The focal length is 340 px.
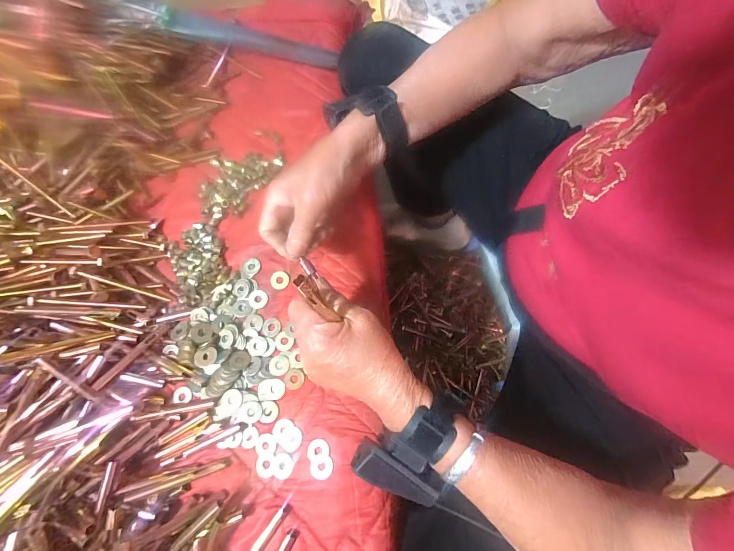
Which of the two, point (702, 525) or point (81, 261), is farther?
point (81, 261)

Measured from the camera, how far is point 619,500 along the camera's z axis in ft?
0.795

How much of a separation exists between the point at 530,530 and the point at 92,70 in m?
0.703

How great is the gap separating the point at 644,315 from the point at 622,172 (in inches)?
3.90

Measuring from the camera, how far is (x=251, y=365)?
37.6 centimetres

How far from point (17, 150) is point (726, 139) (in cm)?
68.7

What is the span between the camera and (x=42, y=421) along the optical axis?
12.98 inches

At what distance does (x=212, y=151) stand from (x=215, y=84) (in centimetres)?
11.4

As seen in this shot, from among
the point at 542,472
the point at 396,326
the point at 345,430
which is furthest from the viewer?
the point at 396,326

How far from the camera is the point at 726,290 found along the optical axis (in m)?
0.188

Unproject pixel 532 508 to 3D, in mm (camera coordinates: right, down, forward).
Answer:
(119, 167, 247)

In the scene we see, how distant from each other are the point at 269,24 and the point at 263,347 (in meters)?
0.494

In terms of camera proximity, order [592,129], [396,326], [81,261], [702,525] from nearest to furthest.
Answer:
[702,525] → [592,129] → [81,261] → [396,326]

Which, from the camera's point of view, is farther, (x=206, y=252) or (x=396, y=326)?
(x=396, y=326)

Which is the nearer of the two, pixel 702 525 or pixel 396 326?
pixel 702 525

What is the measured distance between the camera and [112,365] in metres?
0.369

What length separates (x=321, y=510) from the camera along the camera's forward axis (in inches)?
12.99

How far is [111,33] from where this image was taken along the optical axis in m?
0.482

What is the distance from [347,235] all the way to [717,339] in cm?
33.0

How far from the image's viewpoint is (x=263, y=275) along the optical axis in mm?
414

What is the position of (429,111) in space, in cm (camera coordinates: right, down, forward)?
(6.0, -15.6, 33.0)

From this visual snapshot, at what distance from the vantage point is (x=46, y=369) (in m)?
0.339

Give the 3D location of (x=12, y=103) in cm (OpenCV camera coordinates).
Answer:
(-45.4, -22.0, 44.1)
